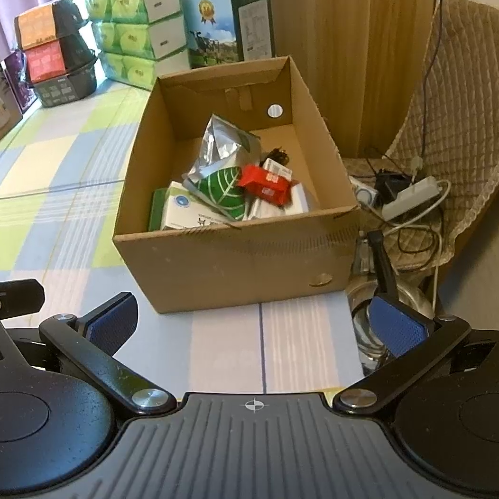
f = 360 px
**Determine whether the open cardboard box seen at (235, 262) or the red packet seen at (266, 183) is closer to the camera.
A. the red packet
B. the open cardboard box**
B. the open cardboard box

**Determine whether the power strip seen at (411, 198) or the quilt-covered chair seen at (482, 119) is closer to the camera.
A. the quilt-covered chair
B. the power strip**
A. the quilt-covered chair

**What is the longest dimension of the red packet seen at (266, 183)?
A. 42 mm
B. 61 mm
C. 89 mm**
B. 61 mm

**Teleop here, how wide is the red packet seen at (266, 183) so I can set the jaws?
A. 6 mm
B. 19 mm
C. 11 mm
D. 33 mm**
D. 33 mm

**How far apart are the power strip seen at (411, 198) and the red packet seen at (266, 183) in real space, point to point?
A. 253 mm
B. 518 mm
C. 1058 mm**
B. 518 mm

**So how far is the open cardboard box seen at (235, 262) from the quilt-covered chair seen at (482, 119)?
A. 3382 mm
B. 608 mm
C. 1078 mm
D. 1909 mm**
B. 608 mm

